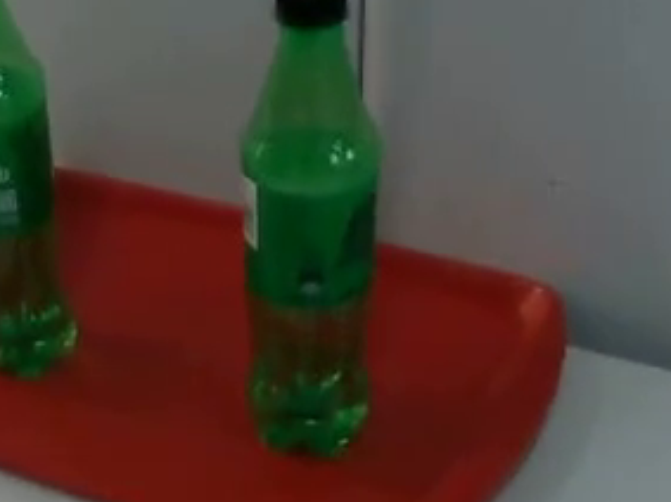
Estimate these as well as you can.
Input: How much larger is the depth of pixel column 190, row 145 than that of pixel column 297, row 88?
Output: approx. 9.5 inches
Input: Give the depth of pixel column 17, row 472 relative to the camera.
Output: approx. 27.3 inches
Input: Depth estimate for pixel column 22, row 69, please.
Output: approx. 27.0 inches
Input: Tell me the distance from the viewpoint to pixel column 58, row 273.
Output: approx. 29.6 inches
